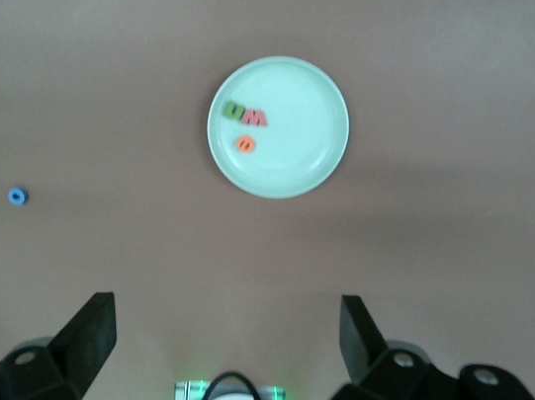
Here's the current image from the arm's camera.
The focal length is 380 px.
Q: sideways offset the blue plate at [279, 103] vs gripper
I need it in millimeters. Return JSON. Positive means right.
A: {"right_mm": 47}
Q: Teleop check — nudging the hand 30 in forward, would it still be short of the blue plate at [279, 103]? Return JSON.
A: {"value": false}
